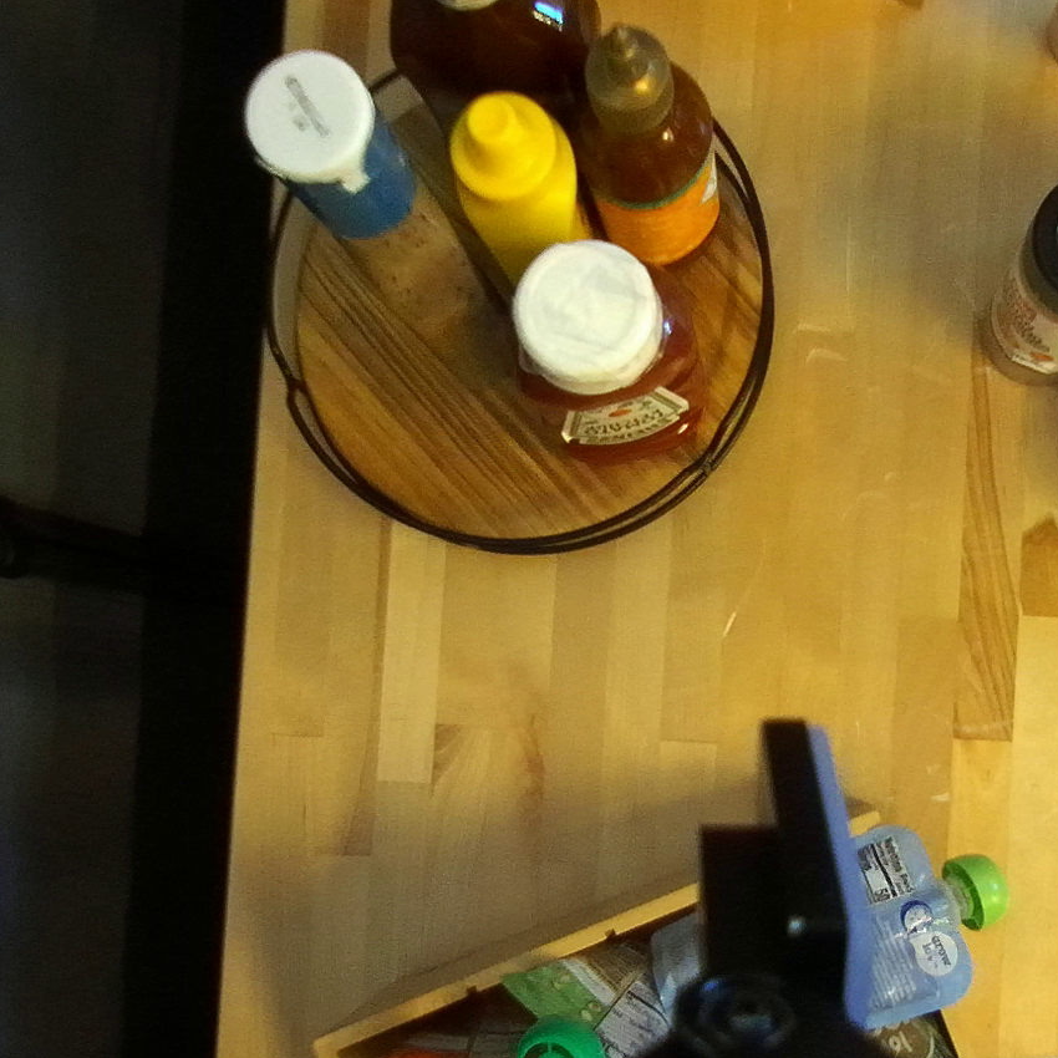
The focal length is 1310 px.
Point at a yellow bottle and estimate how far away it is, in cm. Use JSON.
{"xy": [512, 157], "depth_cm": 48.2}
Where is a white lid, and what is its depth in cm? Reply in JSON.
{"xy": [586, 306], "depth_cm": 47.2}
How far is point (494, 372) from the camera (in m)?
0.620
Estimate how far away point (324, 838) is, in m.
0.656
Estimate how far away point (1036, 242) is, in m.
0.512
